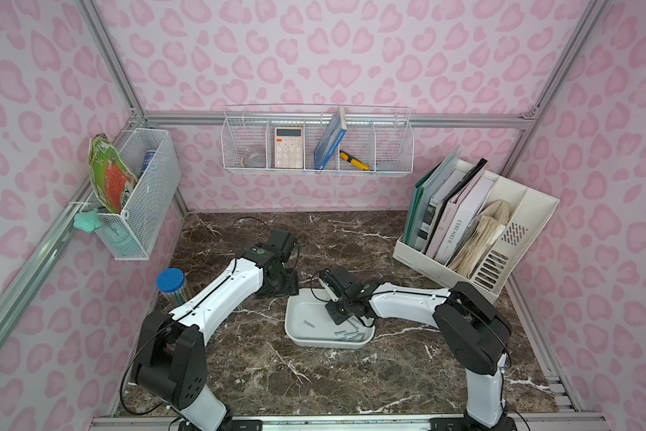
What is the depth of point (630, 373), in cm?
71.0
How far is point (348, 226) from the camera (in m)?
1.188
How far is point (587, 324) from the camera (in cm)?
82.3
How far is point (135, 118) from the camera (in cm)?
92.5
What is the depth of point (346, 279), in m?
0.763
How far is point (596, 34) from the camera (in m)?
0.774
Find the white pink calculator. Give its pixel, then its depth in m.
(288, 141), 0.971 m
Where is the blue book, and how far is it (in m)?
(337, 127), 0.883 m
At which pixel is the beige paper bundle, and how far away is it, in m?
(490, 225), 0.882 m
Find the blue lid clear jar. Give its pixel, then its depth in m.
(170, 281), 0.794 m
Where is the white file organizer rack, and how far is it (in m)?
(503, 238), 1.054 m
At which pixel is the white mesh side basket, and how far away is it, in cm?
(132, 233), 74.3 cm
